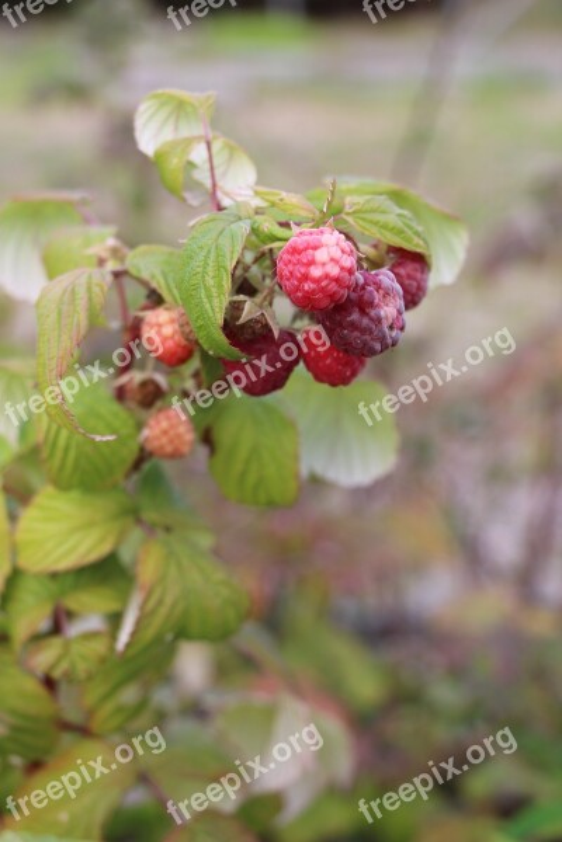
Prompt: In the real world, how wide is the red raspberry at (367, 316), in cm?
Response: 2.0 cm

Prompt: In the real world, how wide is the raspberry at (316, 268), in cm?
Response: 1.9 cm

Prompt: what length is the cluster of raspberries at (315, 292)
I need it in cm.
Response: 7.2 cm

